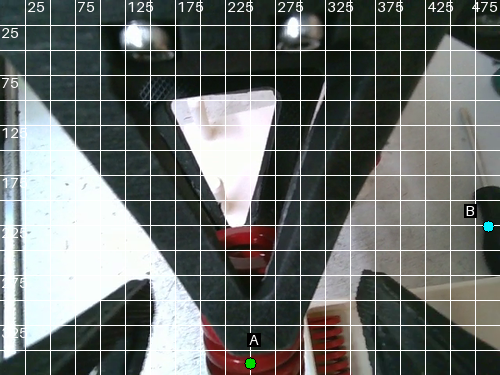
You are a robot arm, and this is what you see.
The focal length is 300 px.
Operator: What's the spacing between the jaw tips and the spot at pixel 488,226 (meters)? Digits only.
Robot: 0.276
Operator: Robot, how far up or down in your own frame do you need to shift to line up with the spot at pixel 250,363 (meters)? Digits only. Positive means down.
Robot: 0.005
